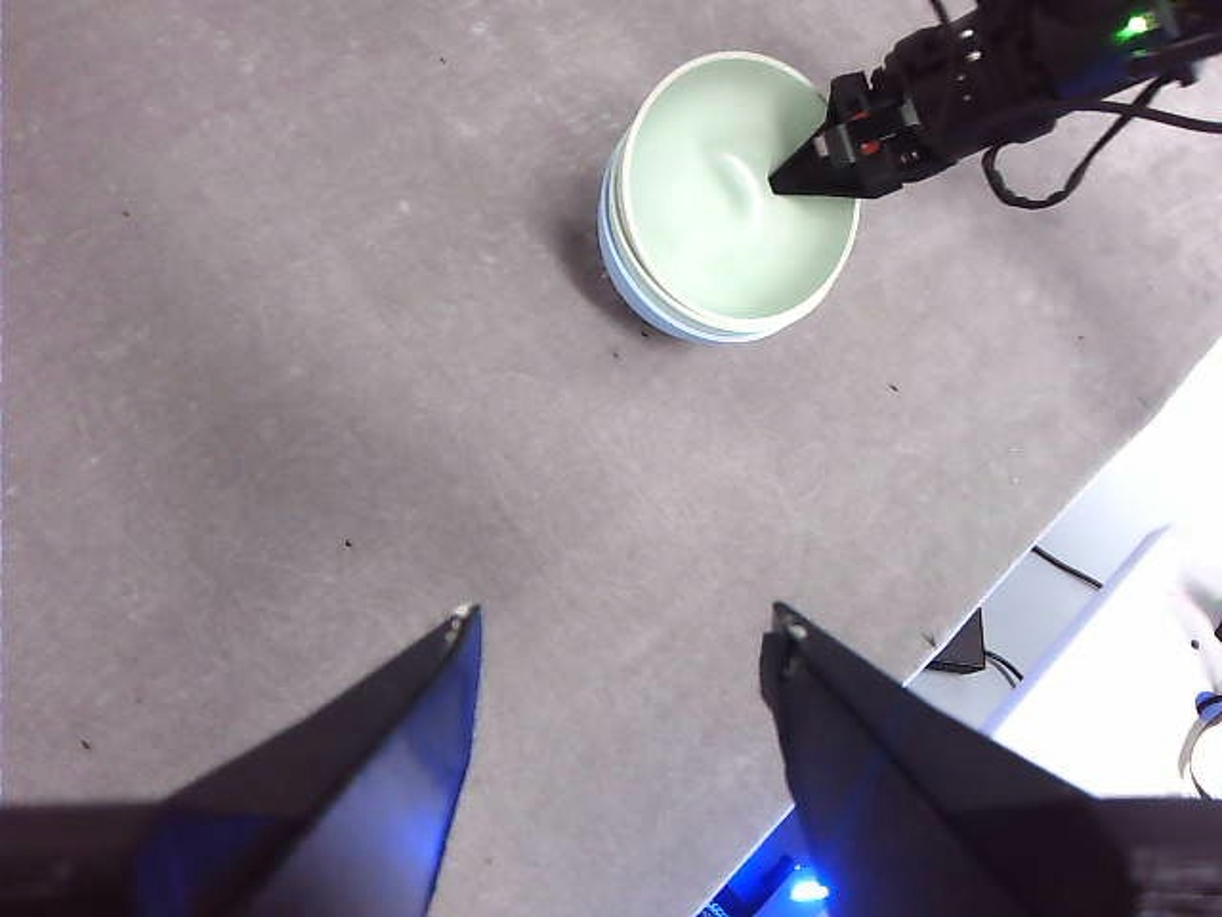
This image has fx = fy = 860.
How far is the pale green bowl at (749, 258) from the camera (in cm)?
47.3
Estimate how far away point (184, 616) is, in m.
0.433
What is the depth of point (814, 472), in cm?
53.5
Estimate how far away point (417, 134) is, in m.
0.575
